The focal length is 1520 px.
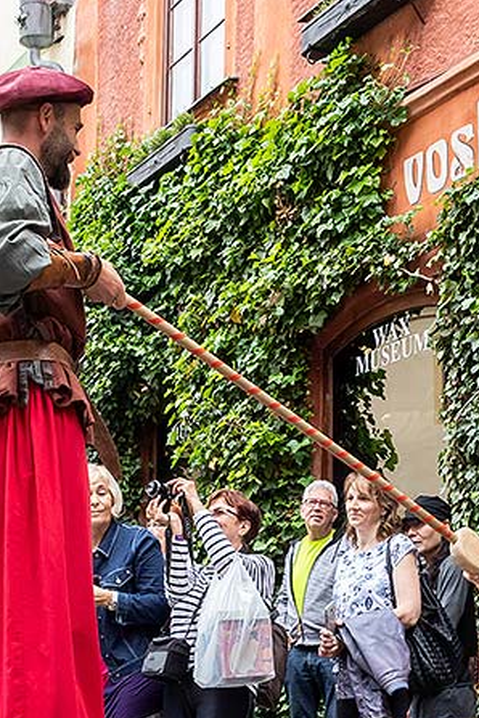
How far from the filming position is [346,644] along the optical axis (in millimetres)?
6077

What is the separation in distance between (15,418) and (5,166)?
1.99 feet

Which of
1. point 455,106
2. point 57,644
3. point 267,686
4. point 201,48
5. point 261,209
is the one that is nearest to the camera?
point 57,644

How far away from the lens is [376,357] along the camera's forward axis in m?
9.26

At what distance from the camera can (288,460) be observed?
9649 mm

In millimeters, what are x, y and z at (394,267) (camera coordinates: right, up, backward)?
(867, 509, -8531)

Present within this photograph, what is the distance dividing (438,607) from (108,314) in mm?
6129

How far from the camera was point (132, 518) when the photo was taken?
12.0m

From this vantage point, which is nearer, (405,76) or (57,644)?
(57,644)

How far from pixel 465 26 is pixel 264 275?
206 cm

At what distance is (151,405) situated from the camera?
464 inches

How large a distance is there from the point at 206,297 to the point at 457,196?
286 cm

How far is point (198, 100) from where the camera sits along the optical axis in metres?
11.5

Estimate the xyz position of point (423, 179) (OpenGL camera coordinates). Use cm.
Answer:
(103, 100, -857)

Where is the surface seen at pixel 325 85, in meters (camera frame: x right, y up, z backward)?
(0.53, 1.67, -9.43)

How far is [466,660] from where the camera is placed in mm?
6623

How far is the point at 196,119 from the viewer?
37.8ft

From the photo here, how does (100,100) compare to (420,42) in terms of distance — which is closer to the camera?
(420,42)

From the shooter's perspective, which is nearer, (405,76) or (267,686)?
(267,686)

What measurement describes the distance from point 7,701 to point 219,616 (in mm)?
2478

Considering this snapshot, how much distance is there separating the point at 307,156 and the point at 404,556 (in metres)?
3.87

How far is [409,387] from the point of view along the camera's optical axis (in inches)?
351

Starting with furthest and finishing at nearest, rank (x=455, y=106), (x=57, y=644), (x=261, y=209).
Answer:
(x=261, y=209)
(x=455, y=106)
(x=57, y=644)
